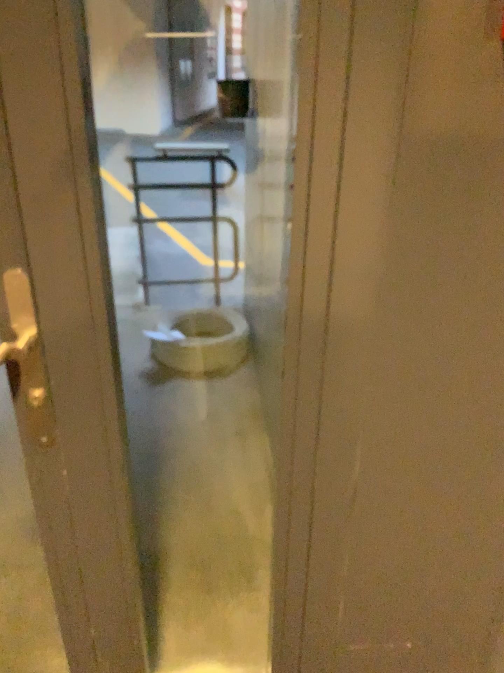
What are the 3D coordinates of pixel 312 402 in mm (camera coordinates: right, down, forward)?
(96, 114, 884)

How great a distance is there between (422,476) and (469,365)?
220 mm

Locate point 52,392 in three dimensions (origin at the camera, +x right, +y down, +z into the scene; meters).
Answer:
(-0.30, 0.09, 0.85)

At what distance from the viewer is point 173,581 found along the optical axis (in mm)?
1702

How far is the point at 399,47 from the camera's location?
2.17 feet

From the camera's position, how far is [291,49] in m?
0.68

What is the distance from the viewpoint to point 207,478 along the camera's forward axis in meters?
2.11

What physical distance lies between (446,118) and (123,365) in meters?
2.08

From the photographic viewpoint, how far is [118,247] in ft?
6.95

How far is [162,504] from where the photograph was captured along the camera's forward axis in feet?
6.50

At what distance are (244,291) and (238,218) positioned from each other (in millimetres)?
443

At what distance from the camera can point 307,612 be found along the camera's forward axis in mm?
1107

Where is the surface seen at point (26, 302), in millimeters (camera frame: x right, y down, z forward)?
(-307, -37, 775)

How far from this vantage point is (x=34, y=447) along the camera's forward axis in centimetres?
90

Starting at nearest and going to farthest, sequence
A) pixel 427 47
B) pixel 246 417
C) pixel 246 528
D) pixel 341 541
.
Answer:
pixel 427 47 < pixel 341 541 < pixel 246 528 < pixel 246 417

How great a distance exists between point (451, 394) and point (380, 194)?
348 mm

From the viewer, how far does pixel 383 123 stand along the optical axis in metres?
0.70

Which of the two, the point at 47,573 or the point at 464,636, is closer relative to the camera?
the point at 47,573

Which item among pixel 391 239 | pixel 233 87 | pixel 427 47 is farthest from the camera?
pixel 233 87

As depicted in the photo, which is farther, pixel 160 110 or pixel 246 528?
pixel 246 528

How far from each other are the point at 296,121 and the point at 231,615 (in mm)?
1398

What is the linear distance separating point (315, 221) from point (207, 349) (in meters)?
1.57
